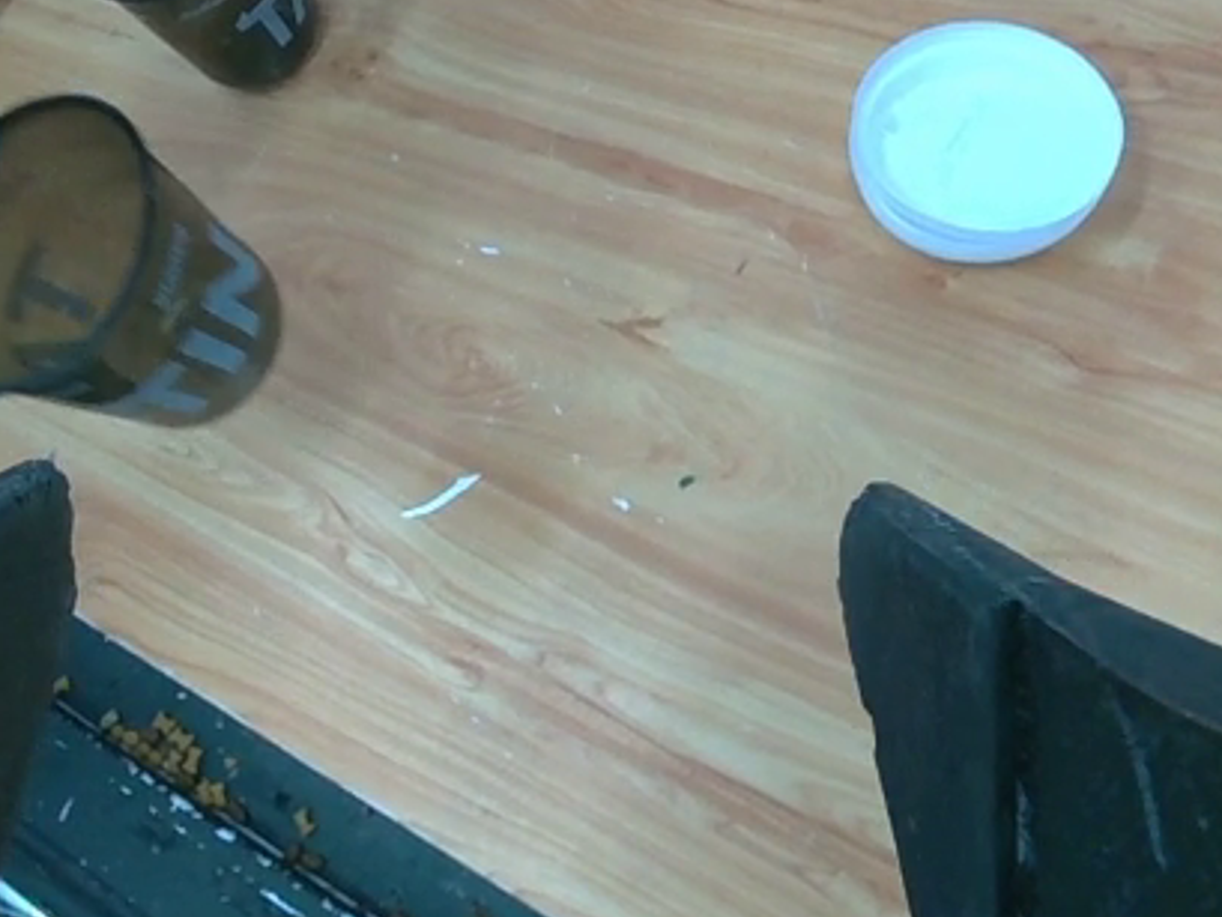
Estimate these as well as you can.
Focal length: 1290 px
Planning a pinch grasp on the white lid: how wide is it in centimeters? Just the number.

9.1

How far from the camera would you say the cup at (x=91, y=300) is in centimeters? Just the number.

36.3

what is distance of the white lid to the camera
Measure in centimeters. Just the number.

46.5

